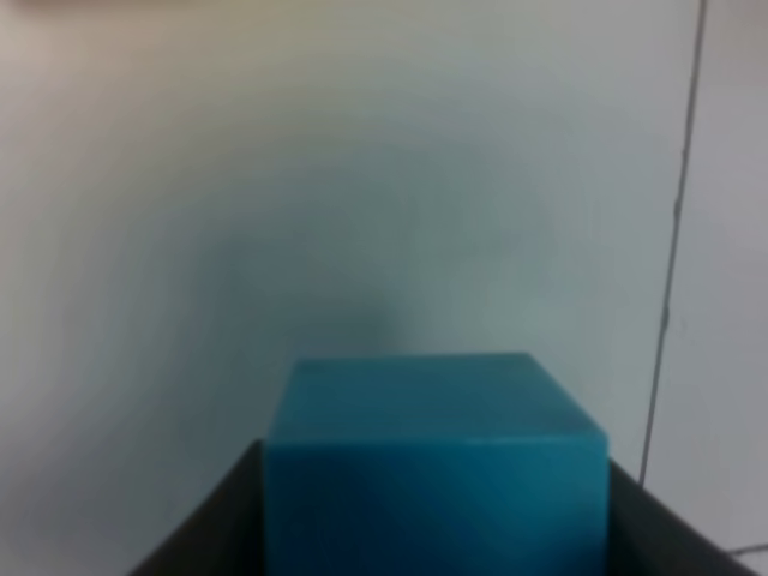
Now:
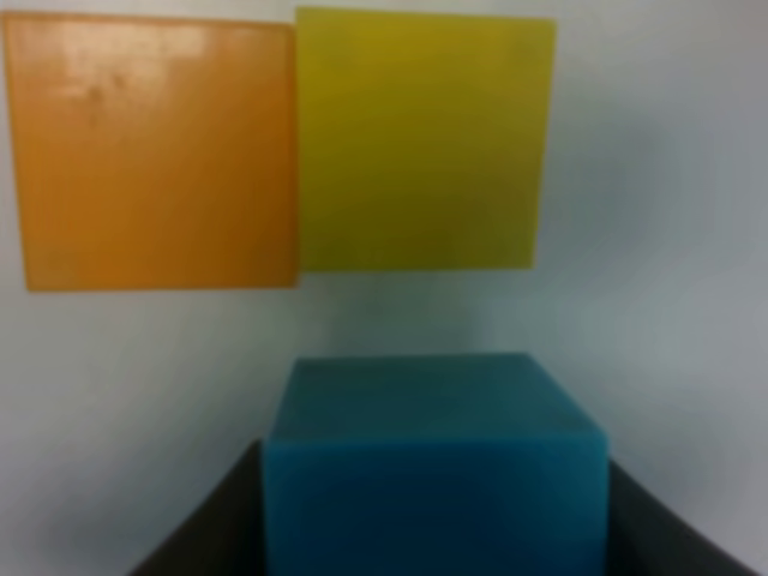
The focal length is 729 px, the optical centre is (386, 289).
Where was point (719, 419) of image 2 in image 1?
[568, 102]
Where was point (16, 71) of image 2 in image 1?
out of view
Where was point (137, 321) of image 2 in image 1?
[61, 46]
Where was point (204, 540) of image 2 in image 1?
on the gripper
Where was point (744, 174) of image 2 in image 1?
out of view
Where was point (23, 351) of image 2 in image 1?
out of view
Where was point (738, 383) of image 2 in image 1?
[577, 68]
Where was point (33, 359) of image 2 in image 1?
out of view
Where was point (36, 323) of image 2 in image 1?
out of view
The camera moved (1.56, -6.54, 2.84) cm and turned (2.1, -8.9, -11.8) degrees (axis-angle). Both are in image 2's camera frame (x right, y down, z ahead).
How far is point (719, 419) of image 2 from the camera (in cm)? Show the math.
Match in image 1: (568, 102)
Lens distortion: small
Without the rotation = (568, 102) rotated by (-2.1, 8.9, 11.8) degrees = (726, 175)
Disparity in y = 175 - 419 = -244 px
Pixels from centre = 175 - 289 = -114 px
Depth = (focal length * move down - pixels from centre * move ahead) / disparity = (729 * (-6.54) - (-114) * 2.84) / (-244) = (-4767.66 - (-323.76)) / (-244) = -4443.9 / (-244) = 18.2 cm
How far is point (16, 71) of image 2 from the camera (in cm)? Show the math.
Match in image 1: out of view, so can't triangulate
Depth by eye: about 12.5 cm
